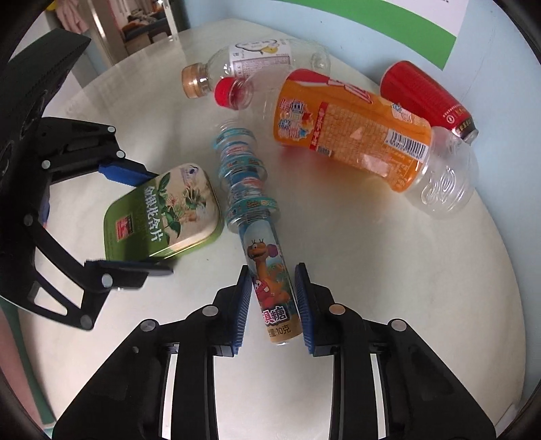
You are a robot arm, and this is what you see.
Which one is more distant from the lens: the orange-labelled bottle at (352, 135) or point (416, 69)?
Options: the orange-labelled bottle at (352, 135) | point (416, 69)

point (416, 69)

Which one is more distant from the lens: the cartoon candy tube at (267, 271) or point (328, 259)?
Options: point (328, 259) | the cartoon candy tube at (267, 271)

point (328, 259)

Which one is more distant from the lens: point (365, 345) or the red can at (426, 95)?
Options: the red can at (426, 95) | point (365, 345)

the red can at (426, 95)

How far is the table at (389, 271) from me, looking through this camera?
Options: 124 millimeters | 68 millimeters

124 millimeters

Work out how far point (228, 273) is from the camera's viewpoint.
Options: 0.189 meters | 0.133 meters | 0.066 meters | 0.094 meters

0.133 meters

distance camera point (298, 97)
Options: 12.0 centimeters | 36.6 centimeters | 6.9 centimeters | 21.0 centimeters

12.0 centimeters

